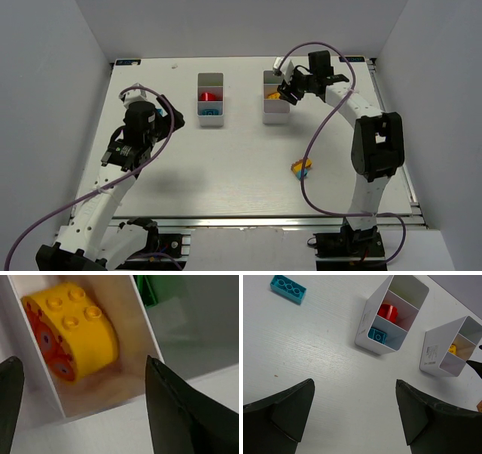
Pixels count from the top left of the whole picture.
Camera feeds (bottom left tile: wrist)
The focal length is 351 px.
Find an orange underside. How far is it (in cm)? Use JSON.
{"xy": [73, 328], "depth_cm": 19.6}
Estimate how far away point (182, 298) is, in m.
0.21
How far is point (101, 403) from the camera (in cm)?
17.7
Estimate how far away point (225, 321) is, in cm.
18.1
